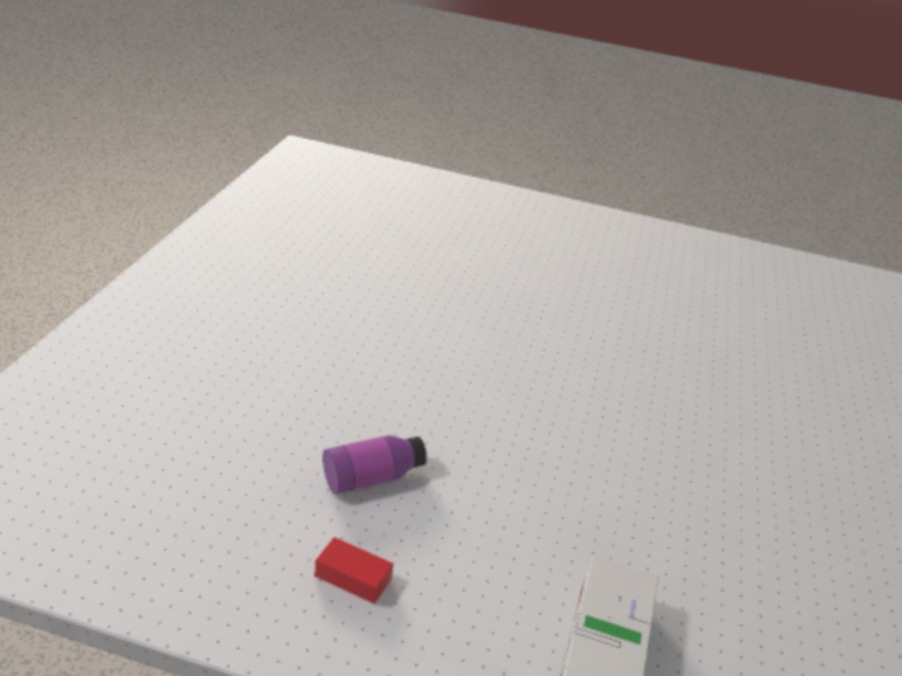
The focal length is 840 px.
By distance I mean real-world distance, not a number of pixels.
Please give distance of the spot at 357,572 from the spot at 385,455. ~5 inches
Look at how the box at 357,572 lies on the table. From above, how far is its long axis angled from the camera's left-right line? ~24°
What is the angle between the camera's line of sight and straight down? ~56°
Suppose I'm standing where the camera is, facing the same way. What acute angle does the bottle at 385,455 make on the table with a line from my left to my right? ~26°
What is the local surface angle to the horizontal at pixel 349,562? ~0°
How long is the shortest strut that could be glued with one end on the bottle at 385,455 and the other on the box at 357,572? ~2 inches
